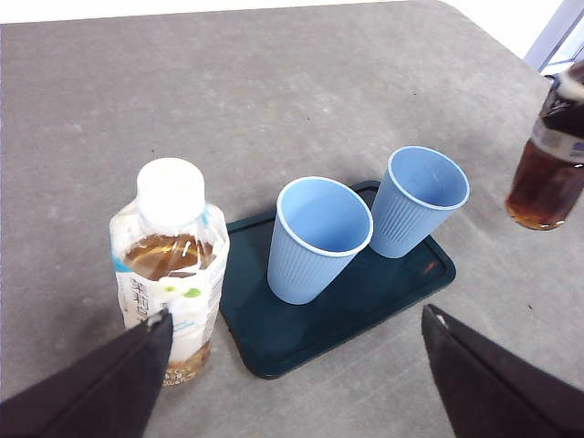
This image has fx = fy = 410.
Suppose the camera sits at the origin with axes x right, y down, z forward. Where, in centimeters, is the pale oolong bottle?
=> (-6.5, 0.8, 20.8)
